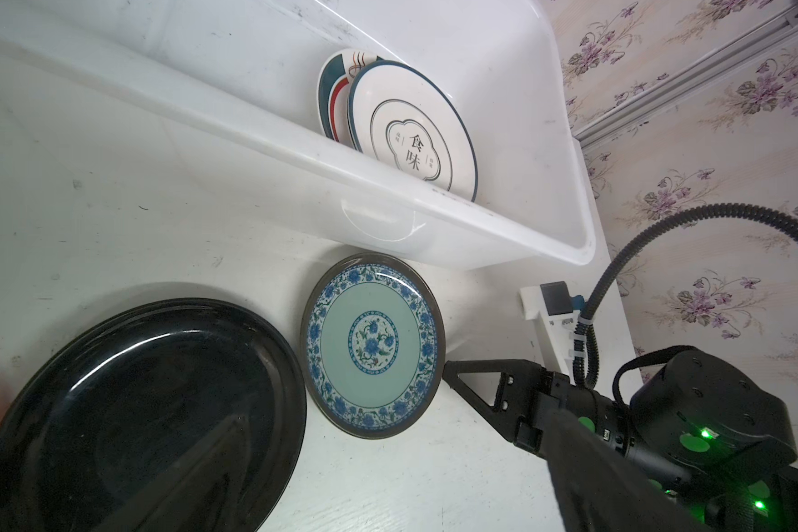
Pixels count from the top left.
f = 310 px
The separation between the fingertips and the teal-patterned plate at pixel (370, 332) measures 19.6 cm.
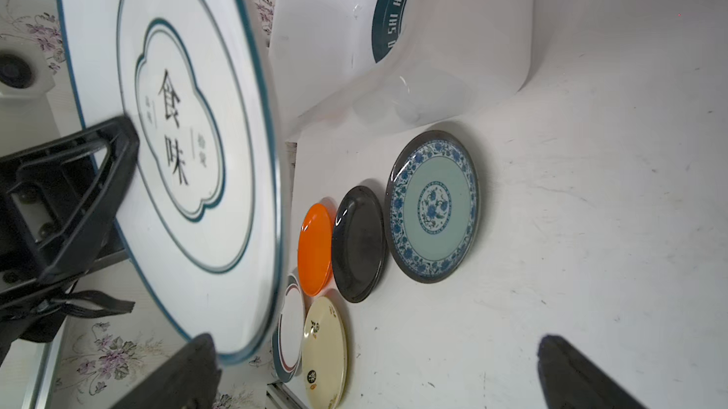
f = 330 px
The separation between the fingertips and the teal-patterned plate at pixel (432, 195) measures 28.4 cm.
